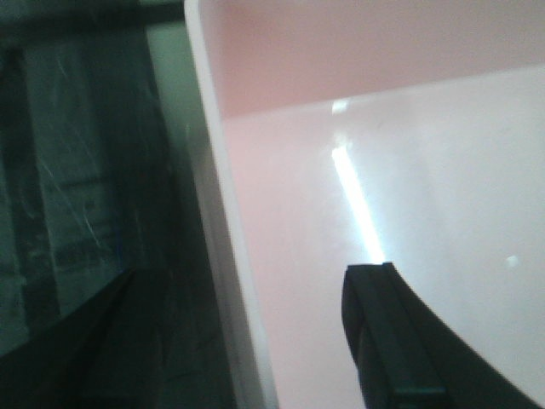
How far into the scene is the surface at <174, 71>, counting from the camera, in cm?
About 24 centimeters.

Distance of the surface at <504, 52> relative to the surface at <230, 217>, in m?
About 0.21 meters.

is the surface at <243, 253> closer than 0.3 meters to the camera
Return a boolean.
True

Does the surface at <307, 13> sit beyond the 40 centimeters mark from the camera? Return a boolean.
False

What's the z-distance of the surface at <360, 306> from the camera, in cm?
About 9 centimeters.

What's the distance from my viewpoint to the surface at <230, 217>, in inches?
About 5 inches.

